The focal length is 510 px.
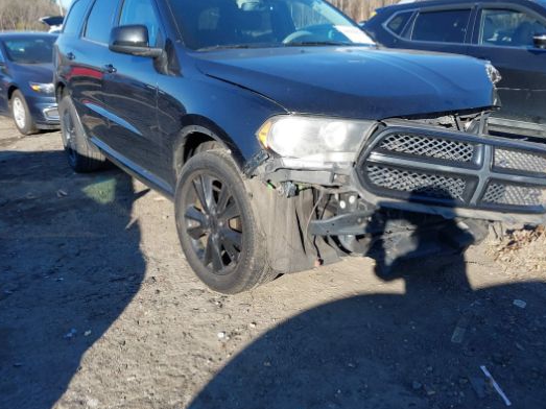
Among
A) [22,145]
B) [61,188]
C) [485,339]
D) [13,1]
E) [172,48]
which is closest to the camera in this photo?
[485,339]

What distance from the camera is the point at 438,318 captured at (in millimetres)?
2899

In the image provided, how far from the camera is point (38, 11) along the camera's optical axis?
49.4 m

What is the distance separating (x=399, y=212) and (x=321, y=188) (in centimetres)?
41

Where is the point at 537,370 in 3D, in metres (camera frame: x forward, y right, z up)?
(2.47, 1.28, -0.81)

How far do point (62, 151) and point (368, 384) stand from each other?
19.8ft

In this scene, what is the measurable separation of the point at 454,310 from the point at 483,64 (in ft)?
4.98

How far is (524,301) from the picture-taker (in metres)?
3.05

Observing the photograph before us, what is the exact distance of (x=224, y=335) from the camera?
2800mm

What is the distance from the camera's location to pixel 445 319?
9.48ft

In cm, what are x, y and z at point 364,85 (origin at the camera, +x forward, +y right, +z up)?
(255, 46, 60)

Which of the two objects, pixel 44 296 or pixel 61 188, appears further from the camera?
pixel 61 188

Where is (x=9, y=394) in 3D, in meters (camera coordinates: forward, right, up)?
(2.38, -1.22, -0.89)

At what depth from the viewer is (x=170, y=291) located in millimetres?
3283

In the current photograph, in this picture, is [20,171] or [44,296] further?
[20,171]

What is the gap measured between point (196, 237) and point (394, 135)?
1511 mm

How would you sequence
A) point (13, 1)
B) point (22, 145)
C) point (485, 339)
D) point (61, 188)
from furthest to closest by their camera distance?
point (13, 1) → point (22, 145) → point (61, 188) → point (485, 339)

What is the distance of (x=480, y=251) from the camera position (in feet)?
12.0

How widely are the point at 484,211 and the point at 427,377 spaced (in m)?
0.87

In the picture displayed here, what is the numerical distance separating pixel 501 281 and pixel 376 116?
159cm

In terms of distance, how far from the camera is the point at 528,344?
266cm

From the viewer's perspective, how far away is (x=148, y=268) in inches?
141

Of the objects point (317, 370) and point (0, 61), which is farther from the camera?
point (0, 61)
